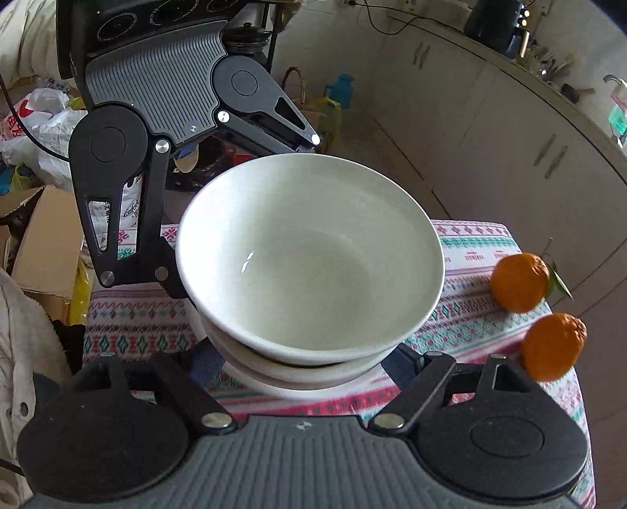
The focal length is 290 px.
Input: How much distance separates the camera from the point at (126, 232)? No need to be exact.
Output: The point at (126, 232) is at a depth of 27 centimeters.
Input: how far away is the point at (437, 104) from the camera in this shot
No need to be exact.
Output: The point at (437, 104) is at a depth of 108 centimeters.
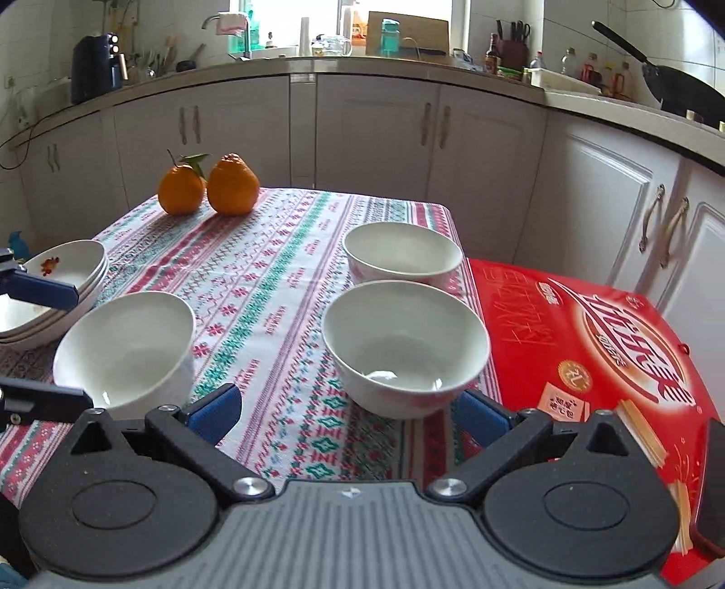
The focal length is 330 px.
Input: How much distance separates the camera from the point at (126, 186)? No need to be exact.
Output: The point at (126, 186) is at a depth of 110 centimeters.
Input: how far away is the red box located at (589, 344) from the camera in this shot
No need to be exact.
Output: The red box located at (589, 344) is at a depth of 29 centimeters.
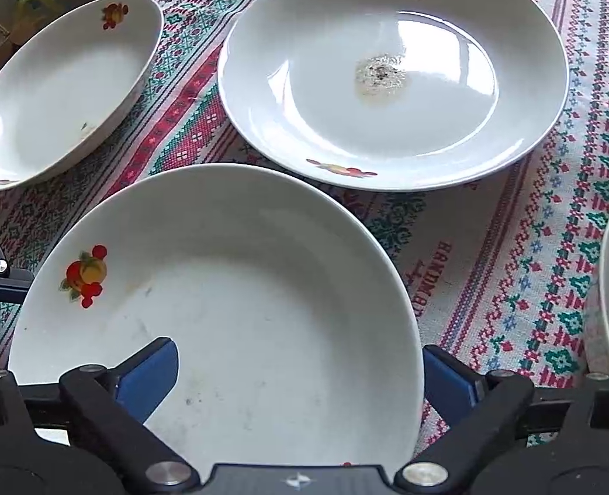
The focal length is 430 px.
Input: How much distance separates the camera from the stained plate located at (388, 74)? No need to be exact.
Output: The stained plate located at (388, 74) is at a depth of 23 centimeters.
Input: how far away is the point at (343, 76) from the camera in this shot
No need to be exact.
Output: The point at (343, 76) is at a depth of 23 centimeters.
